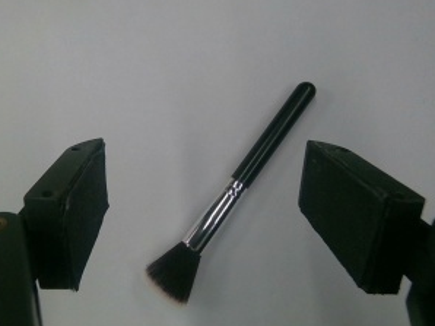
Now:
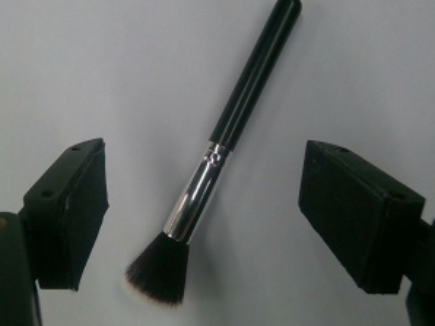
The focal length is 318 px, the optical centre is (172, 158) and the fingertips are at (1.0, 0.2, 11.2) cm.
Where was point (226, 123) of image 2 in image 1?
[246, 166]
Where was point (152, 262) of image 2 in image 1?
[170, 263]
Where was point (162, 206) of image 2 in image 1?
[185, 221]
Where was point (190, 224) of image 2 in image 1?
[205, 239]
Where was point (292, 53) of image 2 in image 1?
[304, 125]
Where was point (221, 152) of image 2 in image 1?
[238, 187]
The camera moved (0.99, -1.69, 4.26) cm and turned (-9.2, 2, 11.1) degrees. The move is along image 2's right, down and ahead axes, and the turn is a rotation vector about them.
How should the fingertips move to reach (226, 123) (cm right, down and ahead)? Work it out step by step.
In image 1: (246, 166)
Lens distortion: small
Corrected for the turn = (246, 166) rotated by (9.2, -2, -11.1) degrees = (230, 102)
Shift in y = 102 - 123 = -21 px
Pixels from centre = 102 - 158 = -56 px
Depth = (focal length × move down - pixels from centre × move ahead) / shift = (318 × (-1.69) - (-56) × 4.26) / (-21) = (-537.42 - (-238.56)) / (-21) = -298.86 / (-21) = 14.2 cm
Right of the camera = (x - centre x) × depth / focal length = (226 - 172) × 14.2 / 318 = 2.4 cm
Down from the camera = (y - centre y) × depth / focal length = (123 - 158) × 14.2 / 318 = -1.6 cm
Offset = (right, down, depth) - fingertips = (2.4, -1.6, 14.2) - (1.0, 0.2, 11.2) = (1.4, -1.8, 3.0) cm
Between the fingers? no
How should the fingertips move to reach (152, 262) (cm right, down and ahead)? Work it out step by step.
In image 1: (170, 263)
Lens distortion: small
Corrected for the turn = (170, 263) rotated by (9.2, -2, -11.1) degrees = (174, 209)
Shift in y = 209 - 262 = -53 px
Pixels from centre = 209 - 158 = 51 px
Depth = (focal length × move down - pixels from centre × move ahead) / shift = (318 × (-1.69) - 51 × 4.26) / (-53) = (-537.42 - 217.26) / (-53) = -754.68 / (-53) = 14.2 cm
Right of the camera = (x - centre x) × depth / focal length = (152 - 172) × 14.2 / 318 = -0.9 cm
Down from the camera = (y - centre y) × depth / focal length = (262 - 158) × 14.2 / 318 = 4.6 cm
Offset = (right, down, depth) - fingertips = (-0.9, 4.6, 14.2) - (1.0, 0.2, 11.2) = (-1.9, 4.4, 3.0) cm
Between the fingers? no
